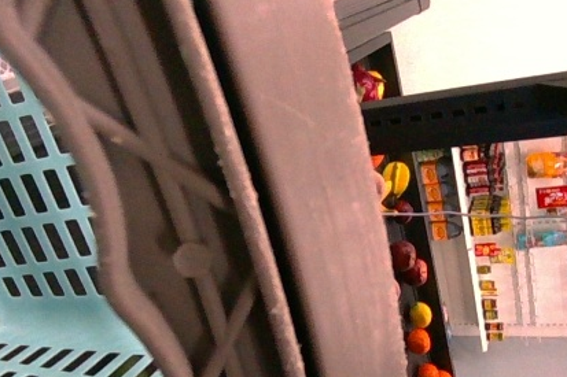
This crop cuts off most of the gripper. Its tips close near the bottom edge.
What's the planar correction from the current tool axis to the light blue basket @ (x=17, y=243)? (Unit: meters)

Aligning the claw with the light blue basket @ (x=17, y=243) in the tool frame takes 0.200 meters left and 0.074 meters down.

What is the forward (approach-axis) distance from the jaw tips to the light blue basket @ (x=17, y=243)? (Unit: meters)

Ignoring sideways offset, the light blue basket @ (x=17, y=243) is ahead of the fingertips along the tool axis by 0.191 meters.

